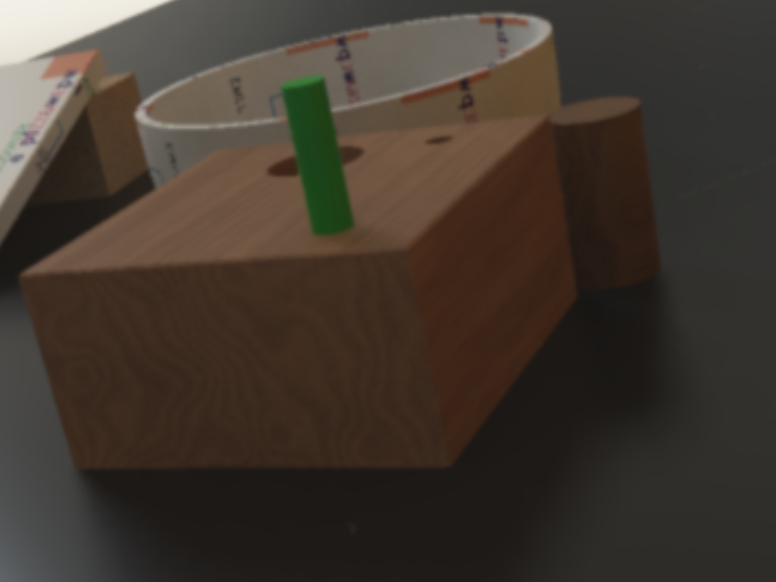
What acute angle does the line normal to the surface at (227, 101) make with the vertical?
roughly 89 deg

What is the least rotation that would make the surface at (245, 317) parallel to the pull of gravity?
roughly 0 deg

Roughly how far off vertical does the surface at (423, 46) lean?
roughly 1 deg

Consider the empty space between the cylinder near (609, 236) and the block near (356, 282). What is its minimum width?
roughly 0.005 metres

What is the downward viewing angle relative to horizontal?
roughly 18 deg

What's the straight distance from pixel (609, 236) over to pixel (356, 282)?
roughly 0.089 metres

